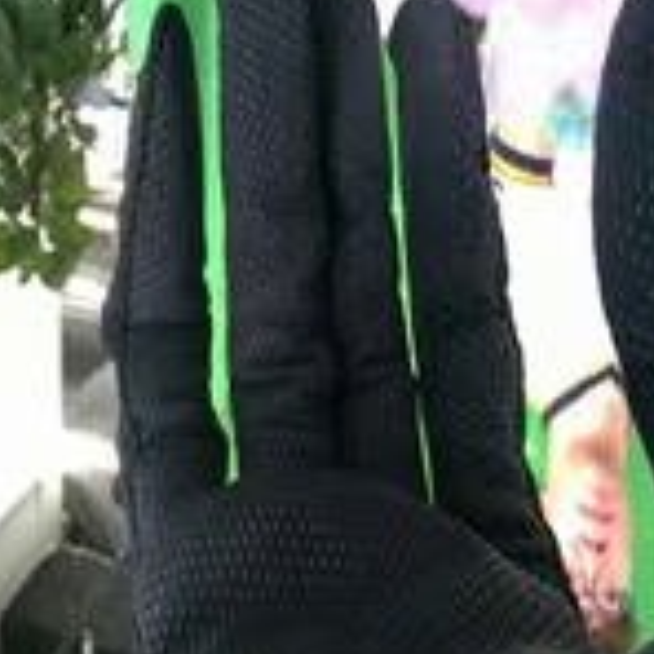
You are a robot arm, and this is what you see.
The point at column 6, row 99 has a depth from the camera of 2.44 meters.
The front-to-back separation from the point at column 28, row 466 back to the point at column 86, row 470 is 0.71 meters.
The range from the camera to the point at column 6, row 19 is 2.35 meters.
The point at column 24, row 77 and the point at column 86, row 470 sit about 2.29 meters from each other.
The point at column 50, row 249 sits 2.76 meters from the camera.
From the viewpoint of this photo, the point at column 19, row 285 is 2.85 meters away.
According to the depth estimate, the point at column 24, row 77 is 2.46 meters from the camera.
